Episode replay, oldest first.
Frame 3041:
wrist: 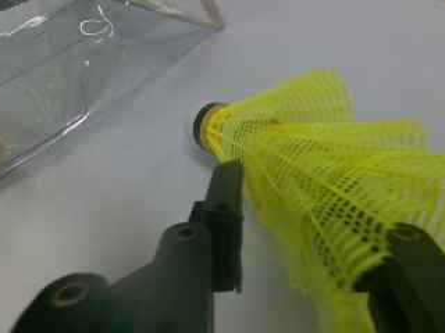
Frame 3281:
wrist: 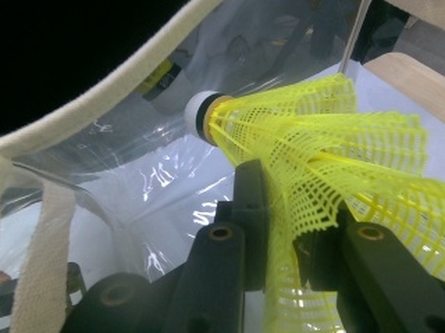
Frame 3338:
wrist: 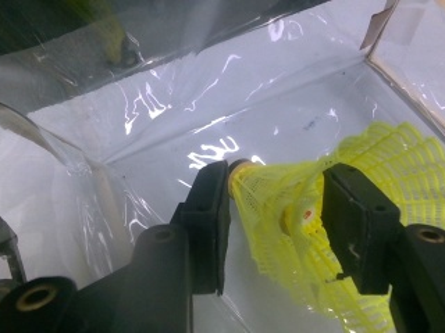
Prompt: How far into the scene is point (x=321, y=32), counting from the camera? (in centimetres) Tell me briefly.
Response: Depth: 26.7 centimeters.

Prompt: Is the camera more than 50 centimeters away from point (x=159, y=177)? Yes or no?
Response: No

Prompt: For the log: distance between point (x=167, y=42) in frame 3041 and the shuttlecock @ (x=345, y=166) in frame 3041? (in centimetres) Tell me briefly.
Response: Estimated: 20.4 centimeters.

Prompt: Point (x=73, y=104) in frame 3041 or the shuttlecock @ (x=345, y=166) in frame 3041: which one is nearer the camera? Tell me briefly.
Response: The shuttlecock @ (x=345, y=166) in frame 3041 is closer to the camera.

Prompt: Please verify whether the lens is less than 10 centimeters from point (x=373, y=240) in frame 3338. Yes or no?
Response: Yes

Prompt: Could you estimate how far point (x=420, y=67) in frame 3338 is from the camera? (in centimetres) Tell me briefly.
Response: Roughly 24.0 centimeters from the viewpoint.

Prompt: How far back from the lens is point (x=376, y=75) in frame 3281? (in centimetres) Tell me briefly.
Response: Looks like 39.6 centimeters.

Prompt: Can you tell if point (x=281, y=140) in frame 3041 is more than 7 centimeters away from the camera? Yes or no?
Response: Yes

